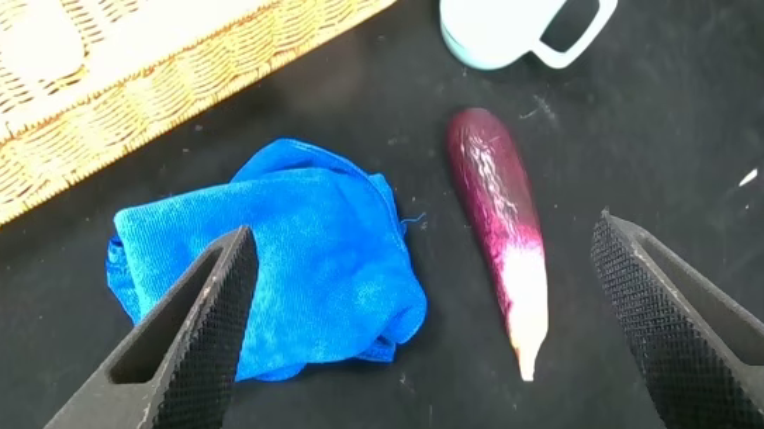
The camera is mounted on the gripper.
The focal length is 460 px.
(1) Gust hitting the wicker basket at pixel <148, 58> on its outward-facing side: would it move right or left in the photo?
Solution: right
(2) After spinning the image half a turn, is the wicker basket at pixel <148, 58> on the right-hand side?
Solution: yes
